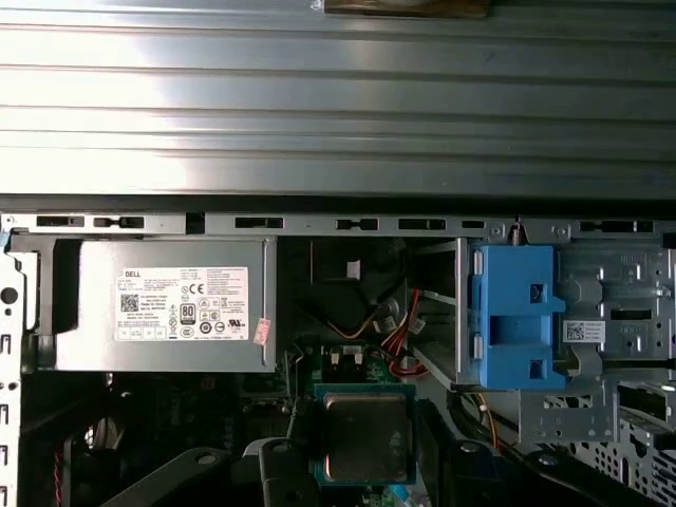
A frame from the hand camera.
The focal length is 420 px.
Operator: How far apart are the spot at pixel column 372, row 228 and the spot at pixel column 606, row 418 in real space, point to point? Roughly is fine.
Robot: 180 mm or so.
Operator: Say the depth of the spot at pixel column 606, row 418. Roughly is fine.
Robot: I'd say 246 mm.
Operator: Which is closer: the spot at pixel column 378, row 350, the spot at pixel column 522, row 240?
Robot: The spot at pixel column 522, row 240 is closer.
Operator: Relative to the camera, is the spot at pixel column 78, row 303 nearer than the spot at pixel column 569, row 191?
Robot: Yes.
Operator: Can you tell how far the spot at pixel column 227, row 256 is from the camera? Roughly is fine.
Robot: I'd say 246 mm.
